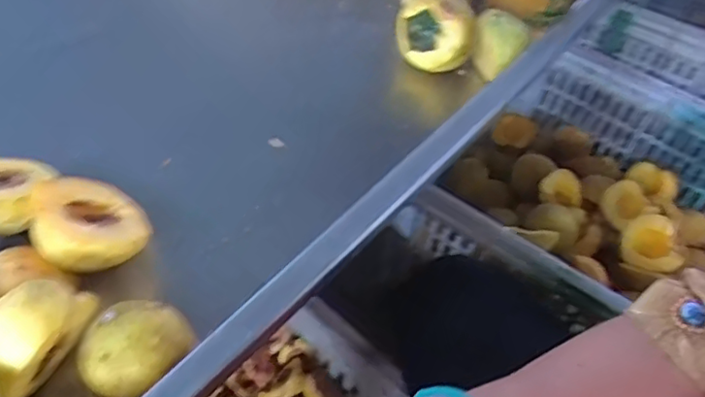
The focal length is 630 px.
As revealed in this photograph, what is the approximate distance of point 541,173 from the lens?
32.06 inches

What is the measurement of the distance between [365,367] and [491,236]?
7.65 inches

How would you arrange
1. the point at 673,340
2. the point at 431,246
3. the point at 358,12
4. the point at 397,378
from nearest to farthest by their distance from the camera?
the point at 673,340 → the point at 397,378 → the point at 358,12 → the point at 431,246

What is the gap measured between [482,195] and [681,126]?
0.273 metres

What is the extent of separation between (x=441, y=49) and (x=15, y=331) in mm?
399

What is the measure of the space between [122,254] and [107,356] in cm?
7.4

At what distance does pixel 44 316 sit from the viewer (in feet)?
1.114

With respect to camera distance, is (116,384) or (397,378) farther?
(397,378)

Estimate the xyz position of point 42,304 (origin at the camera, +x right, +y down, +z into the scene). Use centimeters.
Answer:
(-17.0, 5.8, 34.2)

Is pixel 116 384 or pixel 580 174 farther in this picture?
pixel 580 174

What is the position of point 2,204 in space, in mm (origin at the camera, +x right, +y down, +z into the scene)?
(-230, 4, 415)

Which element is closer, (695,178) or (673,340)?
(673,340)

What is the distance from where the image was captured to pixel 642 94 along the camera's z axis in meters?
0.817

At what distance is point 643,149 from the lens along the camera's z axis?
2.903 ft

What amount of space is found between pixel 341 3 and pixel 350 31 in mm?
30

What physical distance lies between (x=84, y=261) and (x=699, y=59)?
2.793ft

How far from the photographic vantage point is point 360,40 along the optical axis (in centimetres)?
66.7

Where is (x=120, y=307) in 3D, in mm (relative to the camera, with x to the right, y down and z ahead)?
(-142, 67, 384)

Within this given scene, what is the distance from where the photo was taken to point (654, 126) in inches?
33.09

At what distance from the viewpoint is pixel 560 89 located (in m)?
0.883

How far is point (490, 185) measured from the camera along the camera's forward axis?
0.869 meters

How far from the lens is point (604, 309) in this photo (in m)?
0.600

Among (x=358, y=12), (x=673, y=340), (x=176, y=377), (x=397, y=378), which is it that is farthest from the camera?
(x=358, y=12)
